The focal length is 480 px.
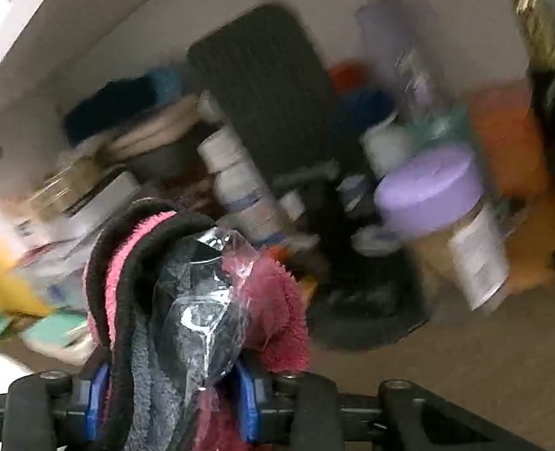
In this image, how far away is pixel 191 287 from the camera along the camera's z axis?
107 mm

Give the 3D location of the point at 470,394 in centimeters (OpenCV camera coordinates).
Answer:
(8.2, 6.6, 18.0)

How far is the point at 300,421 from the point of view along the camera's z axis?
8.1cm

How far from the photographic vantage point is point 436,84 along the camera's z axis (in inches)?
9.39

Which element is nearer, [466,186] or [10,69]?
[466,186]

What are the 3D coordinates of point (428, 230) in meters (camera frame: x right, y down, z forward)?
(0.063, 0.001, 0.194)

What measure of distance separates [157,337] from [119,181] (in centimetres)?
32.0

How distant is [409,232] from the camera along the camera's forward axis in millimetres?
200

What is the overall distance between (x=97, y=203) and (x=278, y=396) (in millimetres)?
323

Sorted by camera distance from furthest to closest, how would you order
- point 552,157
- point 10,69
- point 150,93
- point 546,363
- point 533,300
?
point 150,93 > point 10,69 > point 552,157 > point 533,300 > point 546,363

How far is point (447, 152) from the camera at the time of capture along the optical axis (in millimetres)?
208

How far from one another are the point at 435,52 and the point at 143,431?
0.939ft

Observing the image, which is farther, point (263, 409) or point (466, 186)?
point (466, 186)

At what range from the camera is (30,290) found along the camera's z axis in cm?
44.8

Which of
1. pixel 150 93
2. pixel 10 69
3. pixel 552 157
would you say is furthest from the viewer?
pixel 150 93

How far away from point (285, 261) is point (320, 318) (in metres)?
0.071

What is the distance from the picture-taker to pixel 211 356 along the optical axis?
100 millimetres

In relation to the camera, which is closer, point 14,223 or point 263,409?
point 263,409

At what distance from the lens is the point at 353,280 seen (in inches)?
9.97

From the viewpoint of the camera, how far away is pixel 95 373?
95 millimetres

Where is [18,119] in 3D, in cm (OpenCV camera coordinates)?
(-27.8, -12.1, 46.9)

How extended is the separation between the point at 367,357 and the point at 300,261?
0.355 ft

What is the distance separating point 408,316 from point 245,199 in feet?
0.562
